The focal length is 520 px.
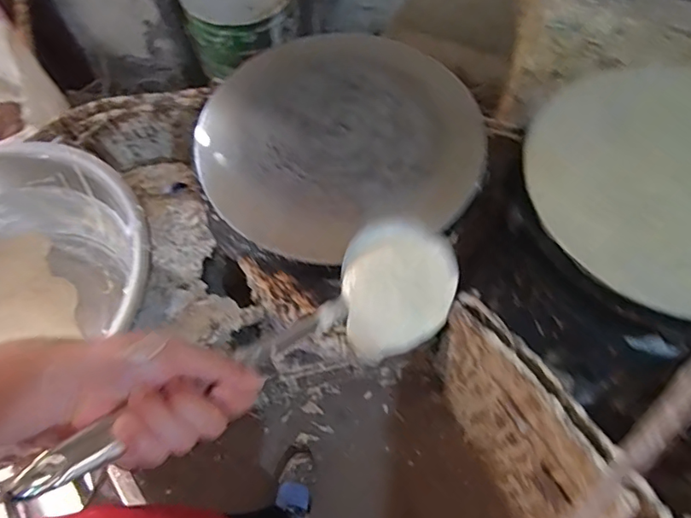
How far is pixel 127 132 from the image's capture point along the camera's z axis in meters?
1.034

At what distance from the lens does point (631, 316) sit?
616mm

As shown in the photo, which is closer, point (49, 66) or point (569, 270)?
point (569, 270)

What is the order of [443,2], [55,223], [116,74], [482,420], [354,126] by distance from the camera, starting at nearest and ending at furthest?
[354,126], [55,223], [482,420], [443,2], [116,74]

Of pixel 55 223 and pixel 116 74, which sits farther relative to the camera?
pixel 116 74

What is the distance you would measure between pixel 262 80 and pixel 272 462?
3.248 feet

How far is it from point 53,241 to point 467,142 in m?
0.745

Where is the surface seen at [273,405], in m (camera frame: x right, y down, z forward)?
(-0.194, 0.395, 1.404)

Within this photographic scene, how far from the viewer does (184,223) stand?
0.959 m

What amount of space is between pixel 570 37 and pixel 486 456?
0.950 m

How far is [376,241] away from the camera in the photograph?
1.487ft

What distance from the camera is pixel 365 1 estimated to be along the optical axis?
1.675m

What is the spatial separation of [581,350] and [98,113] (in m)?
0.946

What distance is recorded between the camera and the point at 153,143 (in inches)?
43.47

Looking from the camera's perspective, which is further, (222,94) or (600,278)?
(222,94)

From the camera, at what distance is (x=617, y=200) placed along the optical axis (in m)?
0.661

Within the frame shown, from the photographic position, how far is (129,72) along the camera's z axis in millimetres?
1834

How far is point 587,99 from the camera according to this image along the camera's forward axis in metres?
0.733

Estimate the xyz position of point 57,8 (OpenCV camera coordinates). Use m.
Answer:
(-0.882, -0.768, 1.600)

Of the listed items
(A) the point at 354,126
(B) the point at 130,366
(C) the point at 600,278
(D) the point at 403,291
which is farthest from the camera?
(A) the point at 354,126

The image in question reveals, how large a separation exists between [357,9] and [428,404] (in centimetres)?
125.2

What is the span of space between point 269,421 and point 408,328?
105.7 centimetres

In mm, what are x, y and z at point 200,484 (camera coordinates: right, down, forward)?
(-370, 576, 1331)
